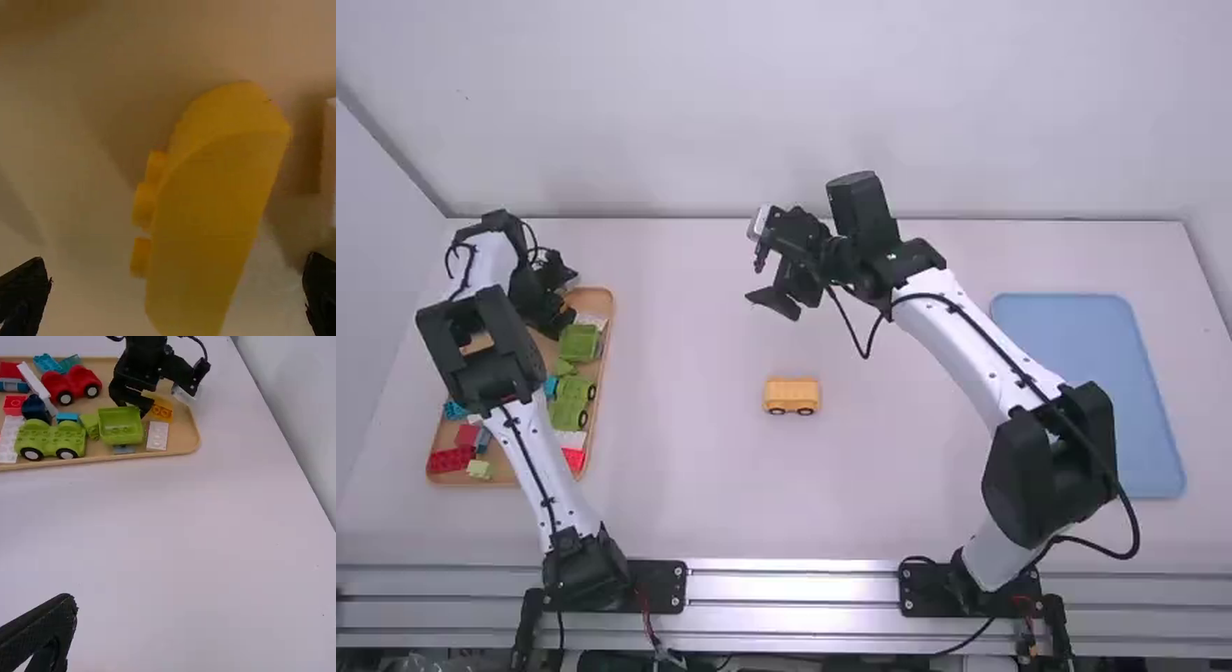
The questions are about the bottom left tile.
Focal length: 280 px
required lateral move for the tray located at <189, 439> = Left
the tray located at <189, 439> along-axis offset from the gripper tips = 0.426m
